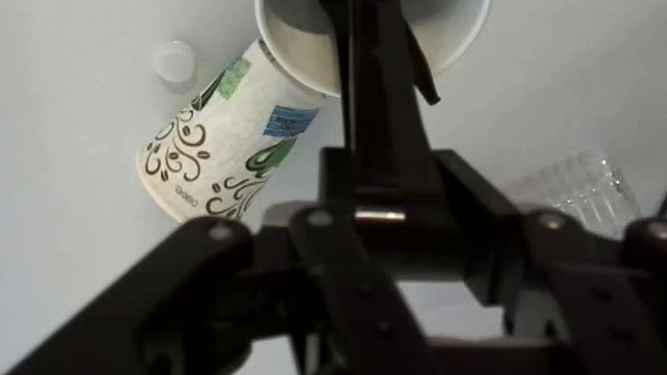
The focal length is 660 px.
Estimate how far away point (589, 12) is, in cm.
43.4
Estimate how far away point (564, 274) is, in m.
0.10
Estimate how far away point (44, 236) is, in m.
0.56
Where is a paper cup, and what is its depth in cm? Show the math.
Pixel: (210, 158)
Endpoints: (192, 101), (268, 177)
Size in pixels = √((268 − 192)² + (177 − 101)²) = 107 px
Physical size ≈ 6.9 cm
Distance from the camera = focal length × physical size ÷ size in pixels = 660 × 6.9 ÷ 107 = 42.6 cm
